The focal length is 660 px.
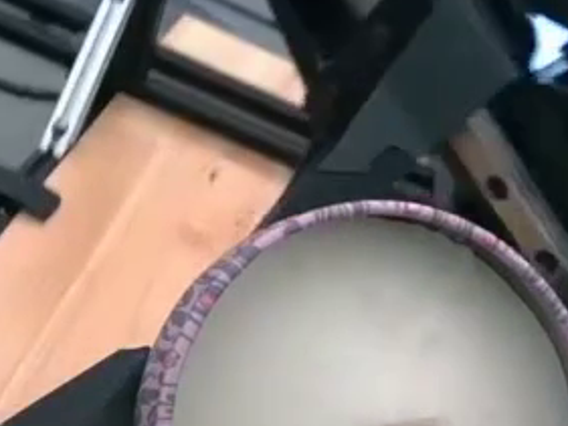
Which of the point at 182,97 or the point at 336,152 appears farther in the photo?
the point at 182,97

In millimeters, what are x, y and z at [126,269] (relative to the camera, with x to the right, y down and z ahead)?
(-104, 38, 431)

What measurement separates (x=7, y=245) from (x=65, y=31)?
237 mm

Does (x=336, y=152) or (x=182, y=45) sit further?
(x=182, y=45)

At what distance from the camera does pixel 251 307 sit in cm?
8.5

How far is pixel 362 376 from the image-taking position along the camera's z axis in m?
0.085

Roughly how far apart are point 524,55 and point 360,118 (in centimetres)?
3.8

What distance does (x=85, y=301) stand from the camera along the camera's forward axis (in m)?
0.402

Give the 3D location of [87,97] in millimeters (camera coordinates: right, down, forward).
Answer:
(-144, -84, 489)

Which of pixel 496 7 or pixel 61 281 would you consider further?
pixel 61 281

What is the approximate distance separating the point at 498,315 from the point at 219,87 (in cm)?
51.7

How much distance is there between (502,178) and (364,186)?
4.2cm

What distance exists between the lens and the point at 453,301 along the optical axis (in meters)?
0.089

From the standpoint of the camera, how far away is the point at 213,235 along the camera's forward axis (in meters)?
0.484

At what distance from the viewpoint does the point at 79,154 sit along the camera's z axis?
48.8 centimetres

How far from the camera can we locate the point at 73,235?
17.11 inches

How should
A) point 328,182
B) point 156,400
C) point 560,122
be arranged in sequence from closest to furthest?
point 156,400 → point 328,182 → point 560,122

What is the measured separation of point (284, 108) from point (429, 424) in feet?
1.746

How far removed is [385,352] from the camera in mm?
86

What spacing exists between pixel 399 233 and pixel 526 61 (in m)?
0.067

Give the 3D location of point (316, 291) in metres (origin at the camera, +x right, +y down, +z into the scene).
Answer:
(0.004, 0.011, 0.087)

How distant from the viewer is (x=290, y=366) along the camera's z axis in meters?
0.084

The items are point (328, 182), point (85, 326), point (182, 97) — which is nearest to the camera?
point (328, 182)
